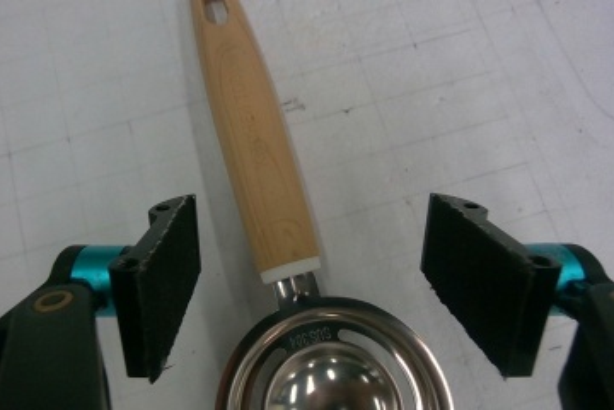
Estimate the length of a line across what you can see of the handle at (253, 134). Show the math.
Real size ≈ 2.3 cm
Endpoints: (220, 145), (284, 126)
Apparent size = sqrt((284 - 220)^2 + (145 - 126)^2) = 67 px
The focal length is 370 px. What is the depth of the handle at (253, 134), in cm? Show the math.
Depth = focal length * real size / apparent size = 370 * 2.3 / 67 = 12.7 cm
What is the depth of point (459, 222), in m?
0.085
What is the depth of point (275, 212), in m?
0.117
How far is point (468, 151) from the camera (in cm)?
14.2
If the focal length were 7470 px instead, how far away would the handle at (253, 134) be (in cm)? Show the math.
Depth = focal length * real size / apparent size = 7470 * 2.3 / 67 = 256.4 cm
